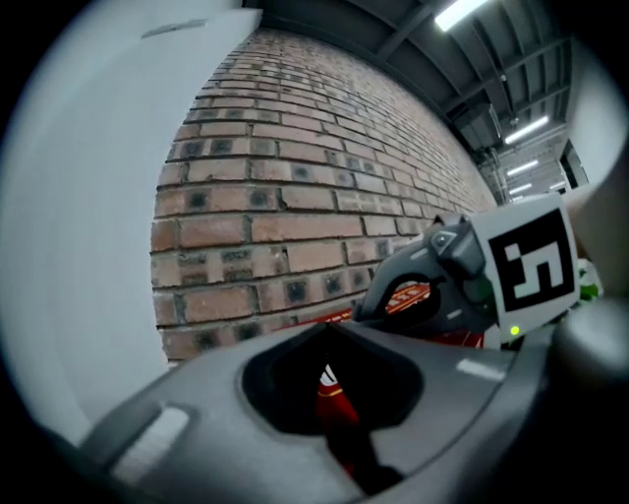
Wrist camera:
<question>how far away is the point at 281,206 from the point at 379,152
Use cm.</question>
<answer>40.4 cm</answer>
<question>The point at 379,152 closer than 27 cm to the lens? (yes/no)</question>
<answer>no</answer>
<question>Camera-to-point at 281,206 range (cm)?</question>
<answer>26.8 cm</answer>
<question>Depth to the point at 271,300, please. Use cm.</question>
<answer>23.6 cm</answer>
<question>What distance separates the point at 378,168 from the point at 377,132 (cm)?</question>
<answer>20.8 cm</answer>
